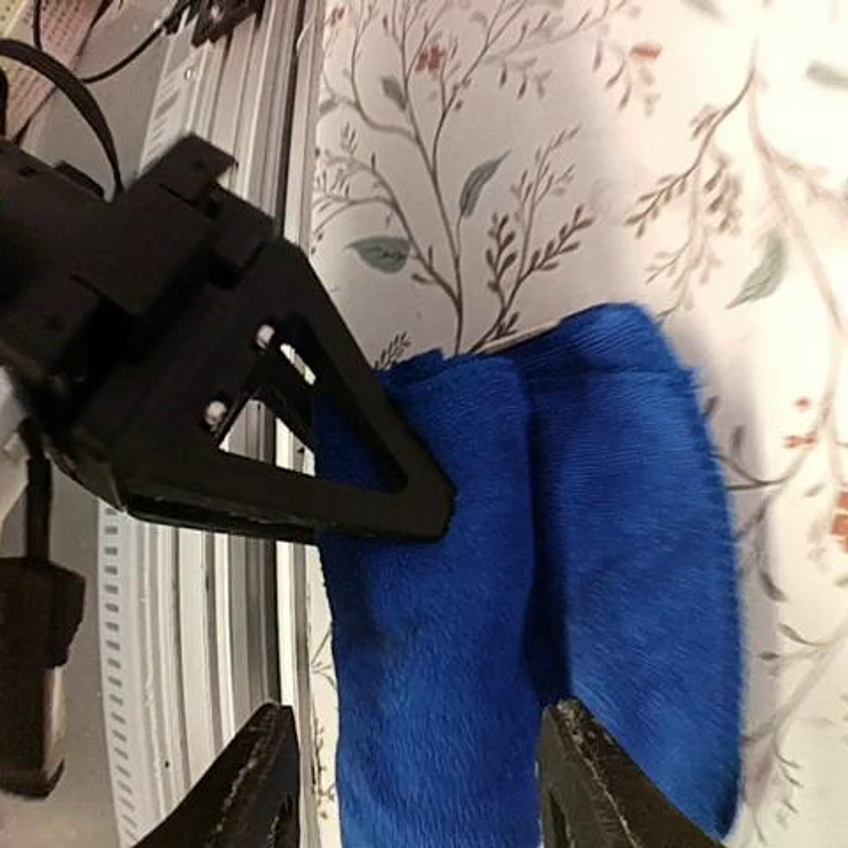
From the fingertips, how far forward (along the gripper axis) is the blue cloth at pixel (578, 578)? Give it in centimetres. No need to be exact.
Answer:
5 cm.
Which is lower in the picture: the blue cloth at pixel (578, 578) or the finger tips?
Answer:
The finger tips.
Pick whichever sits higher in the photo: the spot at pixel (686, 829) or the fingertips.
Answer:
The fingertips.
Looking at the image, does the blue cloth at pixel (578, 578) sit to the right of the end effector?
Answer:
Yes.
